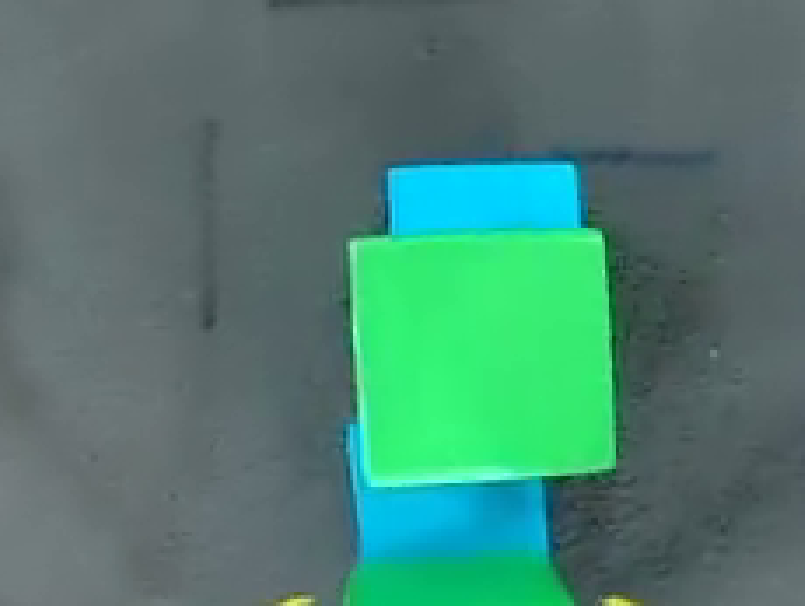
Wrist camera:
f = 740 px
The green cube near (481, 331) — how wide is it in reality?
1.2 inches
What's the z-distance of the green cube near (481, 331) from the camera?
3.4 inches
